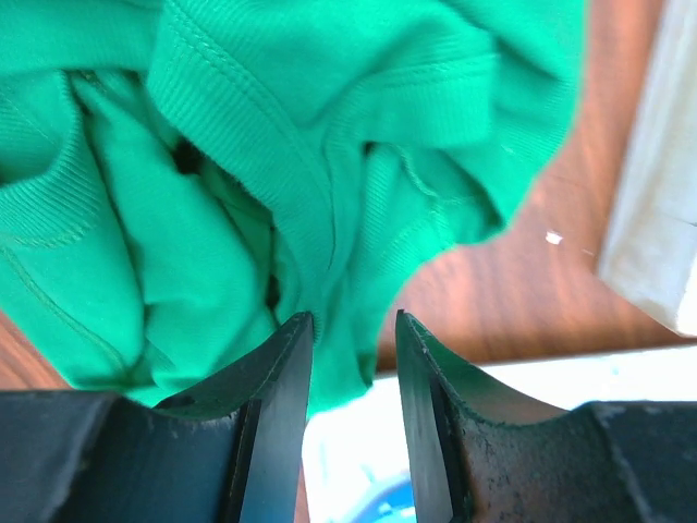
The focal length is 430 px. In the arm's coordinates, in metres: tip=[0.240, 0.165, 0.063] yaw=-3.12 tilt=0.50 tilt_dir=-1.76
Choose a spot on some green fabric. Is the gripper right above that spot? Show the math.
Green fabric: at (374, 135)
Spot straight below the gripper: (346, 289)
Error right in the picture: about 0.009 m
Error up in the picture: about 0.060 m
Picture right, in the arm's axes = (cos(yaw), sin(yaw)) = (cos(-3.12), sin(-3.12)) = (-1.000, -0.022)
Picture up, in the arm's axes = (-sin(yaw), cos(yaw)) = (0.022, -1.000)
Move = error right * picture right + error up * picture up = 0.009 * (-1.000, -0.022) + 0.060 * (0.022, -1.000) = (-0.008, -0.060) m
Target = tip + move = (0.240, 0.165) + (-0.008, -0.060) = (0.232, 0.105) m
Distance to move = sqrt((-0.008)^2 + (-0.060)^2) = 0.061 m
Lined up (within 0.02 m)? 0.061 >= 0.02, so no
